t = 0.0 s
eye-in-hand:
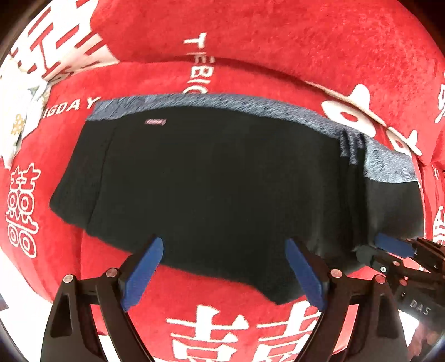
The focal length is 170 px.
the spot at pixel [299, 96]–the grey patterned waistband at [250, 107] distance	4.5in.
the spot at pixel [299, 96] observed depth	8.6in.
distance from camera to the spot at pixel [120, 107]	7.4in.
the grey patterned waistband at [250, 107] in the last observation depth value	6.7in.
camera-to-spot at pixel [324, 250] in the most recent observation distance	6.1in.
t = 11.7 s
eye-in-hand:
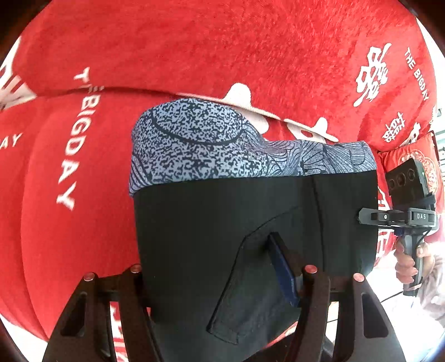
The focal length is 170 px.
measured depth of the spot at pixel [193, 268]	3.2in.
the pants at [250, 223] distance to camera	3.9in.
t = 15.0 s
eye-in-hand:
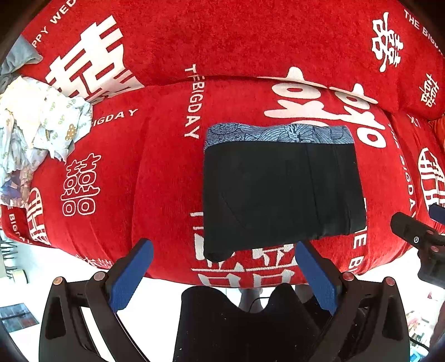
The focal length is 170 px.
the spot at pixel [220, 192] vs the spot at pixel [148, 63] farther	The spot at pixel [148, 63].
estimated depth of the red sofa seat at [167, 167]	14.2in.
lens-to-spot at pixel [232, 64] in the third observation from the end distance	8.7in.
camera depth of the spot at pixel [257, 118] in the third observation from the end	6.8in.
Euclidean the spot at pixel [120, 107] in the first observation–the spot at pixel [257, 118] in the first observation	7.3in.
